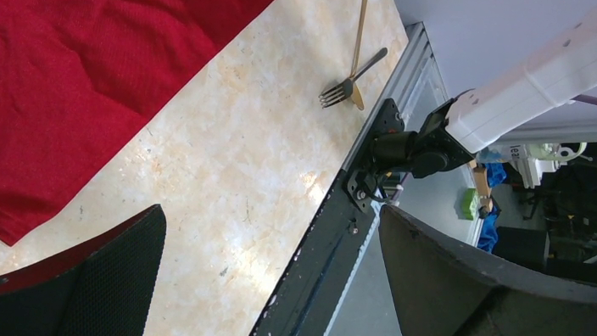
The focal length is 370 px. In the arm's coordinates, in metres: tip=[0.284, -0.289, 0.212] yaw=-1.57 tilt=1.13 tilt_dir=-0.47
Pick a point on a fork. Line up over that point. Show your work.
Fork: pixel (348, 85)
Spot straight below the gripper: (101, 202)
Error right in the image ≈ 0.322 m
Error up in the image ≈ 0.159 m
Image right, in the arm's axes = (cos(yaw), sin(yaw)) = (cos(-1.57), sin(-1.57)) = (0.001, -1.000)
Image up, in the arm's axes = (-sin(yaw), cos(yaw)) = (1.000, 0.001)
Move = error right × image right + error up × image up = 0.322 × (0.001, -1.000) + 0.159 × (1.000, 0.001) = (0.159, -0.322) m
New position = tip + move = (0.284, -0.289) + (0.159, -0.322) = (0.443, -0.611) m
Length of the move = √(0.159² + (-0.322)²) = 0.359 m
Lined up to begin with (within 0.02 m)? 0.359 ≥ 0.02, so no
